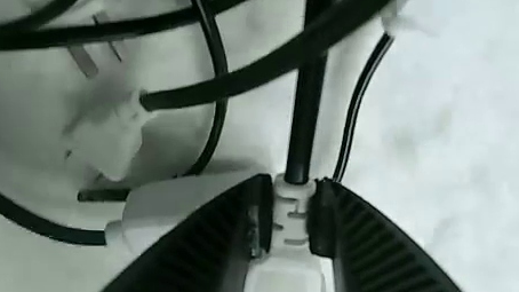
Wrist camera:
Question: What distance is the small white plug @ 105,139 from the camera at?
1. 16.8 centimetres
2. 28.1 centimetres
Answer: 1.

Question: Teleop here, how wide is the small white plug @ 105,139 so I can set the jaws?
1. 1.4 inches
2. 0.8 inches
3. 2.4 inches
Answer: 2.

